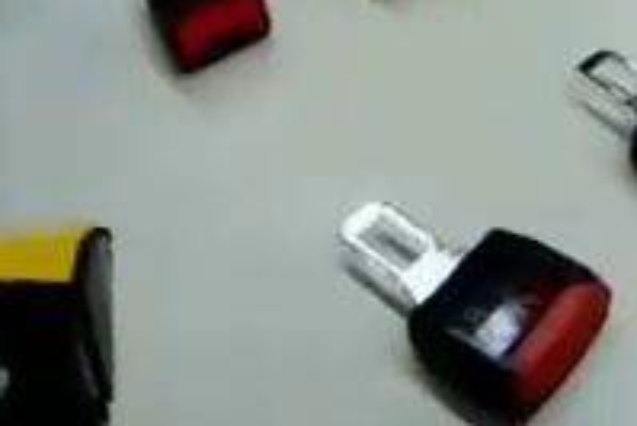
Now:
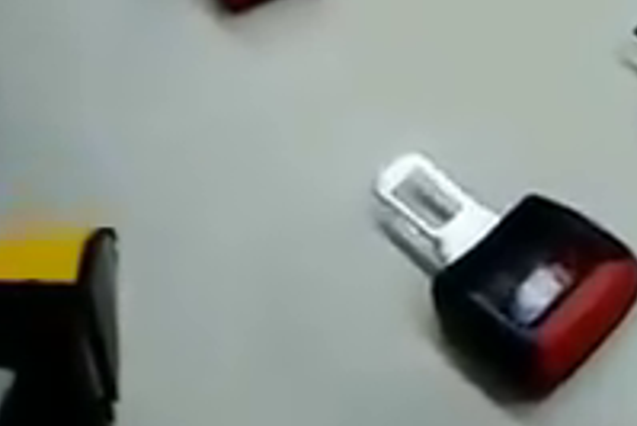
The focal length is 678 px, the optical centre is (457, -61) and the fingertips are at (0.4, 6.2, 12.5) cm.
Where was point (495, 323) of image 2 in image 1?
[473, 353]
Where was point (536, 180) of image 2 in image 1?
[497, 216]
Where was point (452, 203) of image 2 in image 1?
[417, 244]
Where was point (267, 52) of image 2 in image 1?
[221, 111]
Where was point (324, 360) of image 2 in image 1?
[307, 401]
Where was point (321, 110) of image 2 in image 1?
[281, 163]
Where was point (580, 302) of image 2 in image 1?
[551, 328]
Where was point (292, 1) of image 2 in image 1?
[243, 59]
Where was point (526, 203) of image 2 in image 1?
[490, 237]
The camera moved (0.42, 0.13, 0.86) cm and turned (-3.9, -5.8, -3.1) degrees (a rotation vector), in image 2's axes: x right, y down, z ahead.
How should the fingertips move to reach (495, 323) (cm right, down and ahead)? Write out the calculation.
In image 1: (473, 353)
Lens distortion: too large to triangulate
Estimated depth ≈ 15.7 cm
Right of the camera ≈ 1.0 cm
Down from the camera ≈ 10.0 cm
From the fingertips = (right, down, depth) − fingertips = (1.0, 10.0, 15.7) − (0.4, 6.2, 12.5) = (0.6, 3.8, 3.2) cm
Between the fingers? no
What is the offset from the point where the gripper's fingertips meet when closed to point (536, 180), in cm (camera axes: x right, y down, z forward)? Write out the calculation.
In image 1: (497, 216)
Lens distortion: too large to triangulate
Estimated depth ≈ 22.1 cm
Right of the camera ≈ 2.7 cm
Down from the camera ≈ 8.3 cm
From the fingertips = (right, down, depth) − fingertips = (2.7, 8.3, 22.1) − (0.4, 6.2, 12.5) = (2.3, 2.1, 9.6) cm
Between the fingers? no
